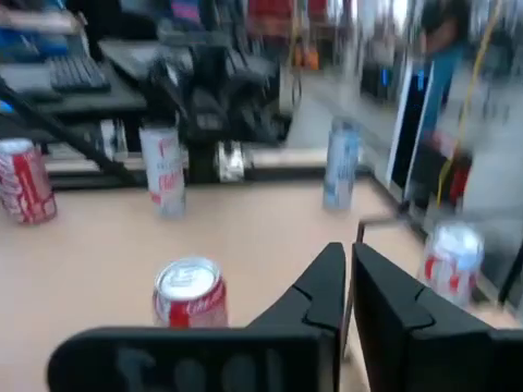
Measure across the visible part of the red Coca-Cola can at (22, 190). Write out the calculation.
Physical span ≈ 13.2 cm
Edge pixels: (7, 140), (33, 223)
Span in the image = √((33 − 7)² + (223 − 140)²) = 87 px
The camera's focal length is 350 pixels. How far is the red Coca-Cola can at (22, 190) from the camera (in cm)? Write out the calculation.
Depth = focal length × physical span ÷ span in the image = 350 × 13.2 ÷ 87 = 53.1 cm
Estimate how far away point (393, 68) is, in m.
5.00
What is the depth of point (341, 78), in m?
5.58
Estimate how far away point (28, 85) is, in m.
0.94
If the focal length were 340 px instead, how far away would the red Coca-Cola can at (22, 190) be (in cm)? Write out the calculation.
Depth = focal length × physical span ÷ span in the image = 340 × 13.2 ÷ 87 = 51.6 cm
